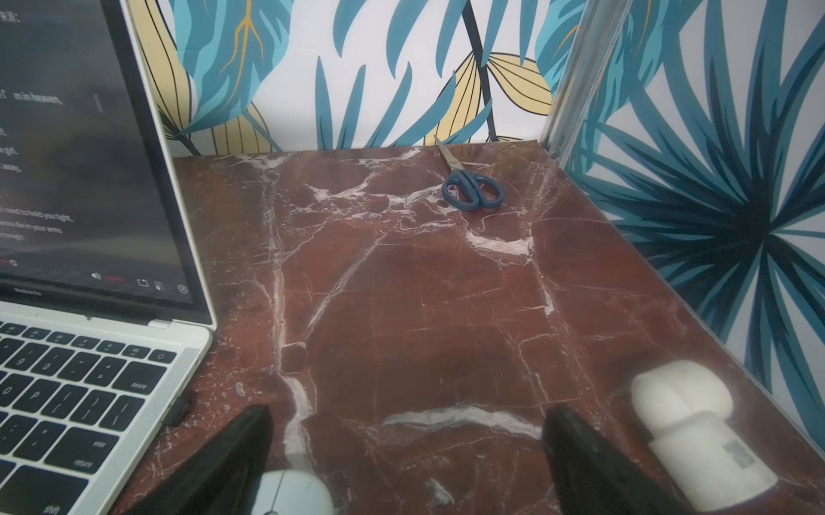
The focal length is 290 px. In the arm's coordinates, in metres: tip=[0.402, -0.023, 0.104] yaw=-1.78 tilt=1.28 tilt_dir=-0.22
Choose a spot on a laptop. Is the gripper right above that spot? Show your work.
Laptop: at (107, 313)
Going straight down, the gripper lands at: (403, 485)
Offset right in the image ≈ -0.217 m
Offset up in the image ≈ 0.090 m
Image right, in the arm's axes = (cos(yaw), sin(yaw)) = (cos(-1.78), sin(-1.78)) = (-0.208, -0.978)
Image up, in the arm's axes = (-sin(yaw), cos(yaw)) = (0.978, -0.208)
Move = offset right * image right + offset up * image up = -0.217 * (-0.208, -0.978) + 0.090 * (0.978, -0.208) = (0.133, 0.194) m
Goal = tip + move = (0.402, -0.023) + (0.133, 0.194) = (0.535, 0.171) m
Length of the move = sqrt(0.133^2 + 0.194^2) = 0.235 m
Lined up (within 0.02 m)? 0.235 >= 0.02, so no
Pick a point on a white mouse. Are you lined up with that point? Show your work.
White mouse: at (293, 492)
Going straight down, the gripper lands at: (403, 485)
Offset right in the image ≈ -0.053 m
Offset up in the image ≈ -0.006 m
Image right, in the arm's axes = (cos(yaw), sin(yaw)) = (cos(-1.78), sin(-1.78)) = (-0.208, -0.978)
Image up, in the arm's axes = (-sin(yaw), cos(yaw)) = (0.978, -0.208)
Move = offset right * image right + offset up * image up = -0.053 * (-0.208, -0.978) + (-0.006) * (0.978, -0.208) = (0.005, 0.053) m
Goal = tip + move = (0.402, -0.023) + (0.005, 0.053) = (0.407, 0.030) m
Length of the move = sqrt(0.005^2 + 0.053^2) = 0.053 m
Lined up (within 0.02 m)? 0.053 >= 0.02, so no
